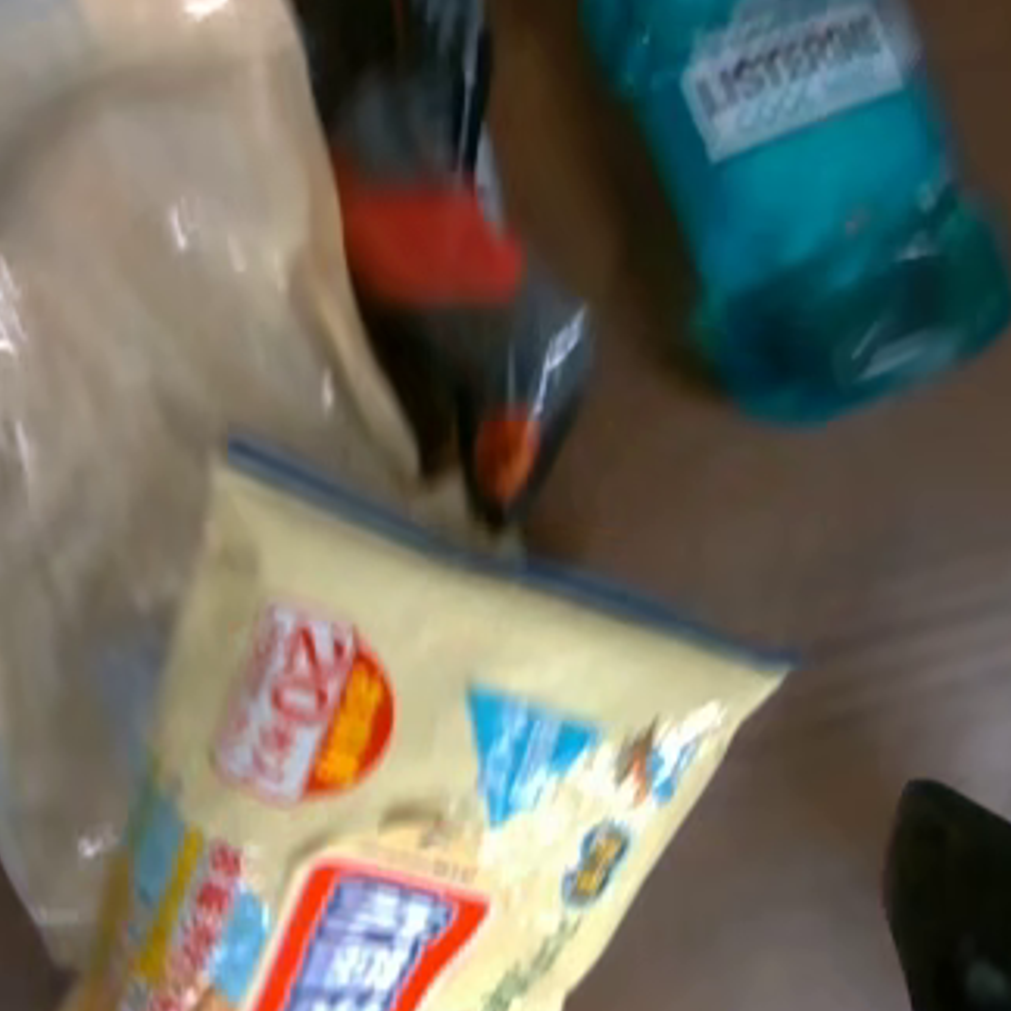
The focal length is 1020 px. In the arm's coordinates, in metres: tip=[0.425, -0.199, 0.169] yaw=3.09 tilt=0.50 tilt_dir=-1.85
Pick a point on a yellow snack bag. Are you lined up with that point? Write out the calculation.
Yellow snack bag: at (444, 719)
Spot straight below the gripper: (355, 668)
Offset right in the picture ~ 0.019 m
Offset up in the picture ~ -0.011 m
Picture right, in the arm's axes = (cos(yaw), sin(yaw)) = (cos(3.09), sin(3.09)) = (-0.999, 0.052)
Picture up, in the arm's axes = (-sin(yaw), cos(yaw)) = (-0.052, -0.999)
Move = offset right * picture right + offset up * picture up = 0.019 * (-0.999, 0.052) + (-0.011) * (-0.052, -0.999) = (-0.018, 0.012) m
Goal = tip + move = (0.425, -0.199) + (-0.018, 0.012) = (0.407, -0.187) m
Distance to move = sqrt((-0.018)**2 + 0.012**2) = 0.022 m
Lined up (within 0.02 m)? 0.022 >= 0.02, so no
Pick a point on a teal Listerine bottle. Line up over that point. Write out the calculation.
Teal Listerine bottle: at (750, 29)
Spot straight below the gripper: (355, 668)
Offset right in the picture ~ 0.090 m
Offset up in the picture ~ 0.144 m
Picture right, in the arm's axes = (cos(yaw), sin(yaw)) = (cos(3.09), sin(3.09)) = (-0.999, 0.052)
Picture up, in the arm's axes = (-sin(yaw), cos(yaw)) = (-0.052, -0.999)
Move = offset right * picture right + offset up * picture up = 0.090 * (-0.999, 0.052) + 0.144 * (-0.052, -0.999) = (-0.097, -0.139) m
Goal = tip + move = (0.425, -0.199) + (-0.097, -0.139) = (0.328, -0.338) m
Distance to move = sqrt((-0.097)**2 + (-0.139)**2) = 0.169 m
Lined up before the move (within 0.02 m)? 0.169 >= 0.02, so no
